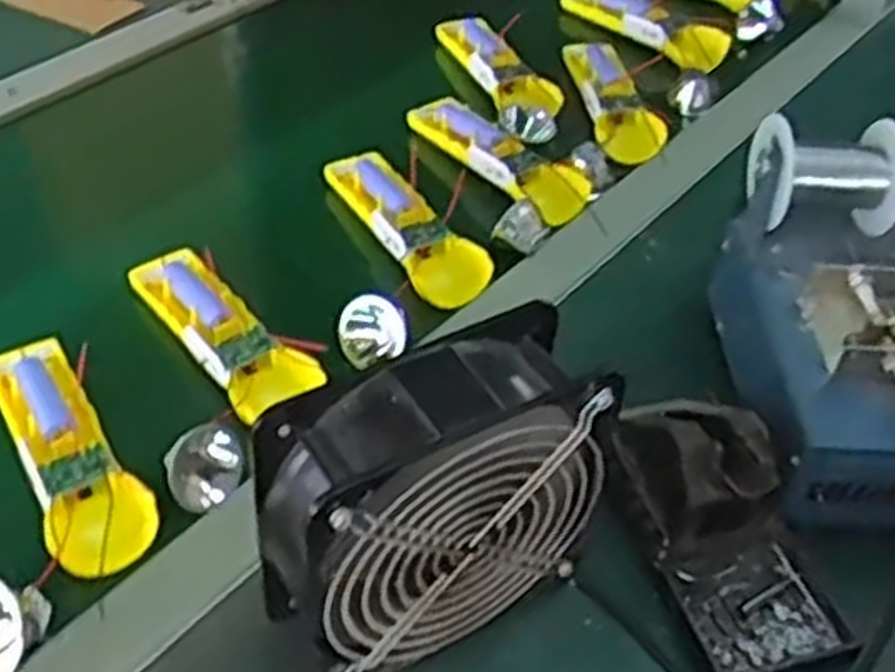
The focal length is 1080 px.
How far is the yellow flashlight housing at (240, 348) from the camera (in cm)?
66.6
